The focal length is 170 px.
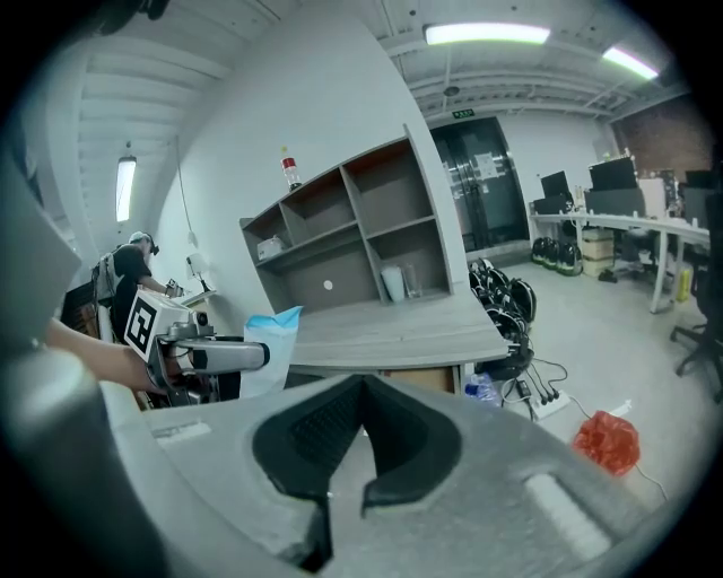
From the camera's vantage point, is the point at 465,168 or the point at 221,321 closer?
the point at 221,321

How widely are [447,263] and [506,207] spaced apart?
3252mm

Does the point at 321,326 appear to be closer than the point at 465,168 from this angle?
Yes

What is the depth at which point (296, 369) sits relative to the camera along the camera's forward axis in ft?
1.582

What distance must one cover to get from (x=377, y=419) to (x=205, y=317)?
0.817 ft

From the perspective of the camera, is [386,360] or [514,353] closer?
[386,360]

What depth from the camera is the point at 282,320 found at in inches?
6.72

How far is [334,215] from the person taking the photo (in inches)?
28.08

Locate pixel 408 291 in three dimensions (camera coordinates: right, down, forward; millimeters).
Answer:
(181, 9, 674)

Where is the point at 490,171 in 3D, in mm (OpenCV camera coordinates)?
(2267, -2113, 2247)

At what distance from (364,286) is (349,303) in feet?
0.420

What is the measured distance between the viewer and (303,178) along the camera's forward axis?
679mm

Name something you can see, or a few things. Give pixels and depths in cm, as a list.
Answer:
- packet (269, 344): 15.9 cm

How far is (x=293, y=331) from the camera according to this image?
17.4 centimetres

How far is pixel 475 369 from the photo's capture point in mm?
782

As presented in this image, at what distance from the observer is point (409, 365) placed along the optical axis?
1.091 feet

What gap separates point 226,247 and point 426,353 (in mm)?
1375

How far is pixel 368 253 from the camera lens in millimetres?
611
